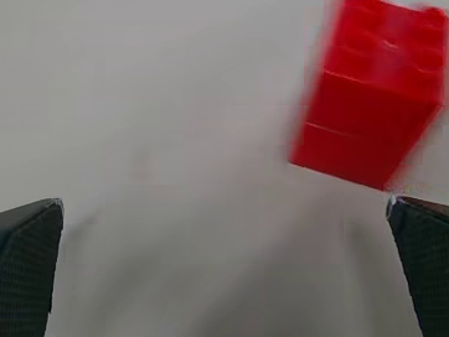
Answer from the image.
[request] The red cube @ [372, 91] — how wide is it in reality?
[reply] It measures about 2.7 cm.
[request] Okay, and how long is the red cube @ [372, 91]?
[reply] Approximately 4.6 cm.
